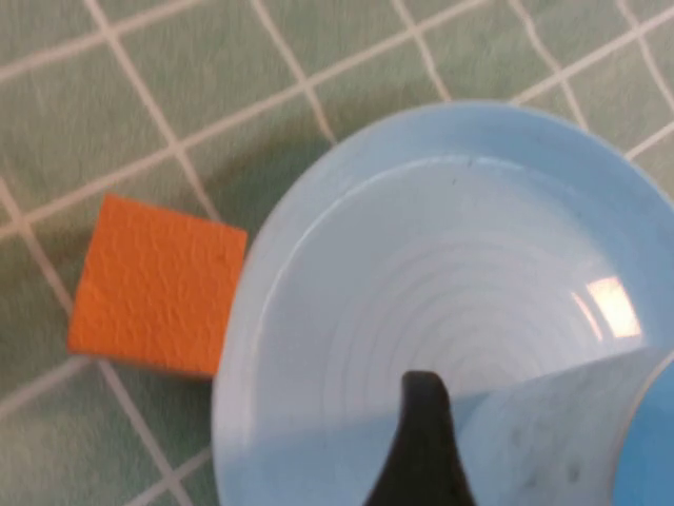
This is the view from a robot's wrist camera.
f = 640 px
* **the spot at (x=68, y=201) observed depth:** 18.5 cm
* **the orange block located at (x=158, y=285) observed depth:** 15.5 cm
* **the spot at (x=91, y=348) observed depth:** 14.6 cm
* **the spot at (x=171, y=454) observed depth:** 17.9 cm
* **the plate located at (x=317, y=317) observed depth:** 19.9 cm
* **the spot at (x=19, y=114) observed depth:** 18.6 cm
